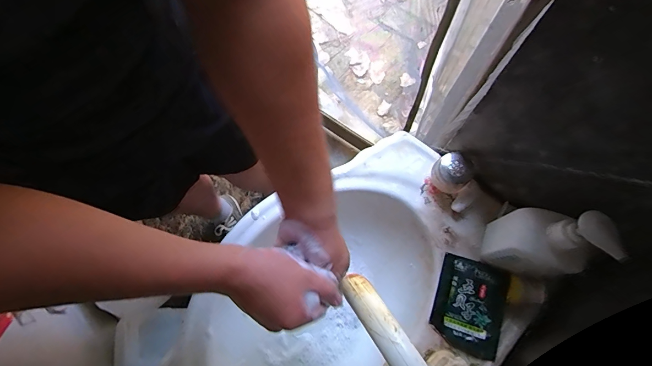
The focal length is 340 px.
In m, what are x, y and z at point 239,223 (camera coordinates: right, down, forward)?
(-0.135, 0.063, 0.531)

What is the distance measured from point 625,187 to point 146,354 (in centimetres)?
96.6

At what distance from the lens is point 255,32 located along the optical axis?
0.967 feet

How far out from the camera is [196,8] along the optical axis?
0.961 feet

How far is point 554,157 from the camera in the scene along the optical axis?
1.261 feet

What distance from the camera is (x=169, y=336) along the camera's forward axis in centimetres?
87.2

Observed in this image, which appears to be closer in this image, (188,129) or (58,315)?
(188,129)

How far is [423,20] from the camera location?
1.520 meters

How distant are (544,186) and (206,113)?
46.4cm

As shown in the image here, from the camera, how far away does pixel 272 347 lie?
0.561m

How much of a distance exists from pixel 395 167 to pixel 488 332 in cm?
26.8

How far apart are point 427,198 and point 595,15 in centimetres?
31.9

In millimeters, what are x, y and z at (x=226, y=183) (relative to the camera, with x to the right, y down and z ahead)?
(-379, 3, 1304)

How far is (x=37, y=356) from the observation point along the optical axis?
730 mm

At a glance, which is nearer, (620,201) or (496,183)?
(620,201)

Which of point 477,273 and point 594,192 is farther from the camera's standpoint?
point 477,273

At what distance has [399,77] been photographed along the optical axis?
145.7 centimetres

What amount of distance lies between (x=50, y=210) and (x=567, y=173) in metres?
0.518

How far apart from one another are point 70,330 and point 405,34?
1578 mm

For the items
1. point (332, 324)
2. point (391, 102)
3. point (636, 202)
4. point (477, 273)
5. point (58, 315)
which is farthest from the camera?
point (391, 102)

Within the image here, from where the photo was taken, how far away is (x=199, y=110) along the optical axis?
476mm

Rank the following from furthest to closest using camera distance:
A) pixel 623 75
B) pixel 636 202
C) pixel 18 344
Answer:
pixel 18 344 → pixel 636 202 → pixel 623 75

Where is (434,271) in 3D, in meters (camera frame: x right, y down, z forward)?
(0.161, 0.133, 0.510)
